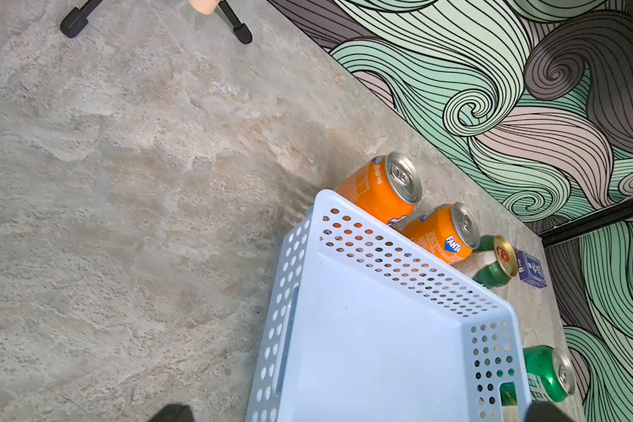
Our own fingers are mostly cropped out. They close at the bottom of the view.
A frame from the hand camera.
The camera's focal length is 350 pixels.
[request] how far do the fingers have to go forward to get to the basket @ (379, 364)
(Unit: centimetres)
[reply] 21 centimetres.
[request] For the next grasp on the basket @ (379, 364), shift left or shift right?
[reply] Right.
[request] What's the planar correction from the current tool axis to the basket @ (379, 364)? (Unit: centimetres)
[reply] 2 centimetres right, 21 centimetres down.
